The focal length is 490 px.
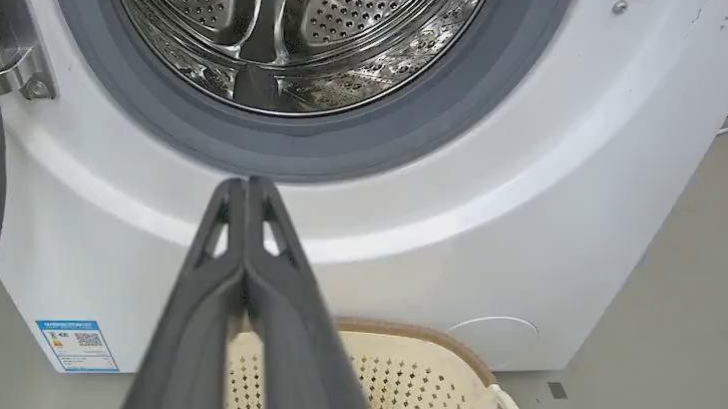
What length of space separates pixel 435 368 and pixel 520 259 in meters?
0.13

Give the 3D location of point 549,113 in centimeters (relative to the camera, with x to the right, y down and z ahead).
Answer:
(13.7, -7.0, 40.2)

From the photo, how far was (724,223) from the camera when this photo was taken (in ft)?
2.95

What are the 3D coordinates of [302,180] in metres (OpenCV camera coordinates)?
(-0.053, -0.019, 0.415)

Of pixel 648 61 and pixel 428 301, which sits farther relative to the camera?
pixel 428 301

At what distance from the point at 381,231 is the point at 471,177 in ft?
0.30

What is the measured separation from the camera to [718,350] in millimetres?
725

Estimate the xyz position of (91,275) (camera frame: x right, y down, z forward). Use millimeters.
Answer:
(-261, 71, 436)

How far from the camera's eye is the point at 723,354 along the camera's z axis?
0.72 meters

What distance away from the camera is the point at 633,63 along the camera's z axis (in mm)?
380

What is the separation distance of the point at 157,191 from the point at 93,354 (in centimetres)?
26.0

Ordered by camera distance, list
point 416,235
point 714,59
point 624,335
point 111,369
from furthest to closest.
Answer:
point 624,335
point 111,369
point 416,235
point 714,59

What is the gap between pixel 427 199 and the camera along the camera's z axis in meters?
0.45

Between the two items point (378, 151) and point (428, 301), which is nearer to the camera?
point (378, 151)

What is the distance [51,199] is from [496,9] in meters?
0.38

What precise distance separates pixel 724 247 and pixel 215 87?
2.682ft

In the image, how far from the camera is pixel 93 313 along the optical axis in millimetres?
476

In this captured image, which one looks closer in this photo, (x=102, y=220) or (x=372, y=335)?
(x=102, y=220)

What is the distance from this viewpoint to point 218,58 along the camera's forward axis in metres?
0.42

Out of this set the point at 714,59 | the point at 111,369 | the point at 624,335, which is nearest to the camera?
the point at 714,59

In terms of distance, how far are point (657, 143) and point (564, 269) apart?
14.5cm

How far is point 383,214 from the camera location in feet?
1.48

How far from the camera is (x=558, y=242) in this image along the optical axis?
0.48 metres
